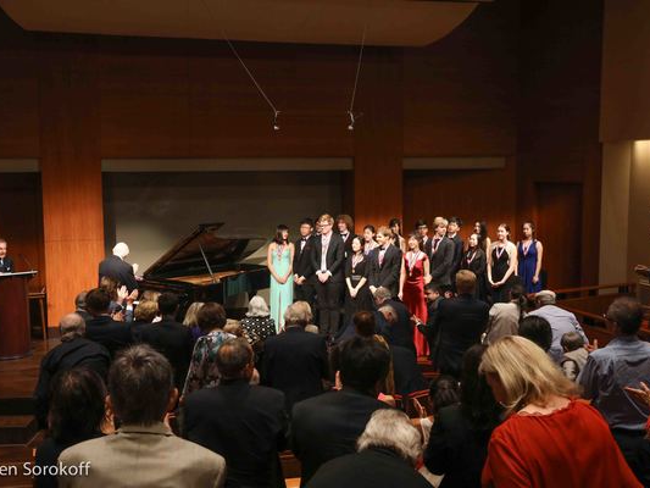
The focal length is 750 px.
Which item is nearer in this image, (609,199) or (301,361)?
(301,361)

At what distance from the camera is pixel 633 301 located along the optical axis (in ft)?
13.6

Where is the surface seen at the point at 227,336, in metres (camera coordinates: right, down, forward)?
(-0.59, 0.56, 4.55)

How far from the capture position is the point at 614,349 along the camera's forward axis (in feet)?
13.4

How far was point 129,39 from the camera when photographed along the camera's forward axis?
409 inches

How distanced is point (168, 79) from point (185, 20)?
4.52 ft

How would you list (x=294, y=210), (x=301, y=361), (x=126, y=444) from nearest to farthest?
(x=126, y=444), (x=301, y=361), (x=294, y=210)

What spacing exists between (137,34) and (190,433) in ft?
25.2

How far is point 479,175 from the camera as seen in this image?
40.8 feet

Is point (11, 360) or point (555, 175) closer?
point (11, 360)

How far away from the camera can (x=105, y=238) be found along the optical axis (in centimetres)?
1123

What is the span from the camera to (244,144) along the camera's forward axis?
10964 mm

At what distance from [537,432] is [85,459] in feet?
4.43

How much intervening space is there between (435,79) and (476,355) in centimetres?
934

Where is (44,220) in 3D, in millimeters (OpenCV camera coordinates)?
(-3810, -323, 10141)

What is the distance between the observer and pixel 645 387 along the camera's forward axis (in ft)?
12.0

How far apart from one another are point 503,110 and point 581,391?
10.1 meters

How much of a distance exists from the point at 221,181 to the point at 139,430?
9.71 m

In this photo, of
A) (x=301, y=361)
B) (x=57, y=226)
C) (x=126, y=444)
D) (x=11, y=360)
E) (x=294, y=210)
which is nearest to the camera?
(x=126, y=444)

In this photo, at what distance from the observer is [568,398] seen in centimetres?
243

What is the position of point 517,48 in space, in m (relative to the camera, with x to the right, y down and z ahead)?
(3.10, -3.15, 12.18)

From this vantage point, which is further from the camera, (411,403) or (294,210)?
(294,210)

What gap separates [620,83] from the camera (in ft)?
33.2
